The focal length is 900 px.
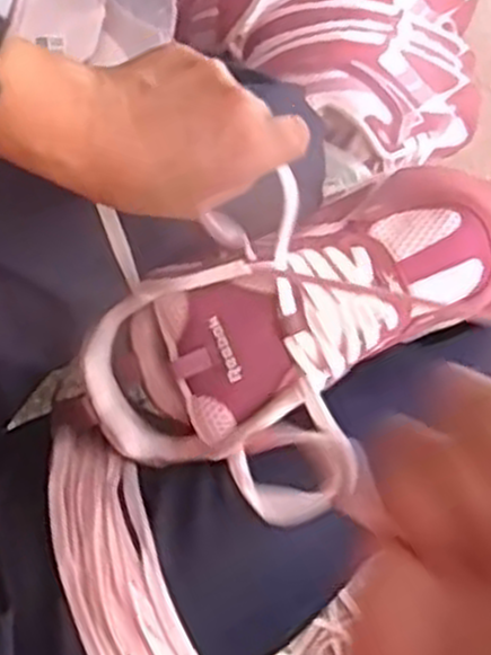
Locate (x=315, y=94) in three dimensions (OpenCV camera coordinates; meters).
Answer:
(0.054, -0.179, 0.676)

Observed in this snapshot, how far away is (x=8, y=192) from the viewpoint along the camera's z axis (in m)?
0.443

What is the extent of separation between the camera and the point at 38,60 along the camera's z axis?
34.3 cm

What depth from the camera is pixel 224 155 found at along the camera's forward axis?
373 mm

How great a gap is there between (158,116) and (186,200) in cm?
4.1

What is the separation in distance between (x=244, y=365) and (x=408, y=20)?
1.428 feet

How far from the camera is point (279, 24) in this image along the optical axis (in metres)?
0.726

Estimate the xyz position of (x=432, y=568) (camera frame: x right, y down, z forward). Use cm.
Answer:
(4.4, 5.7, 23.6)

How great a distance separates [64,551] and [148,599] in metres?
0.049

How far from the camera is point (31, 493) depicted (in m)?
0.535

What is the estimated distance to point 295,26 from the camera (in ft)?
2.356

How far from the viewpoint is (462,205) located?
498 mm

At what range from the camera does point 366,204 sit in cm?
51.2

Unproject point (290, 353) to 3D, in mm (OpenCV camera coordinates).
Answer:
(22, 12, 472)

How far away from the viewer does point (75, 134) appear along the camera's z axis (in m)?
0.348
